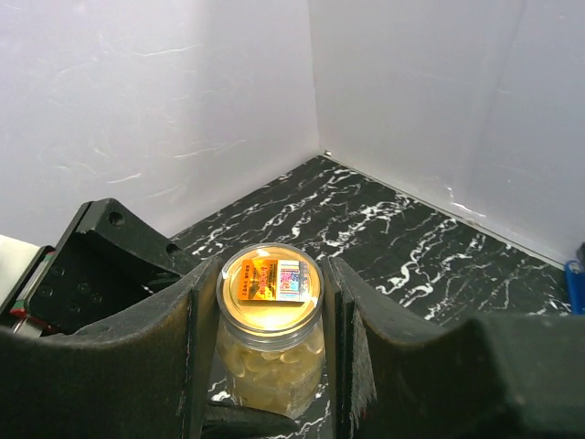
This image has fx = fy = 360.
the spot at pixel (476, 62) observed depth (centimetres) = 55.6
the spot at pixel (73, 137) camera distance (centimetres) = 57.2
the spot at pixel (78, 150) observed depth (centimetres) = 58.4
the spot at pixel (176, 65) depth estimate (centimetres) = 62.5
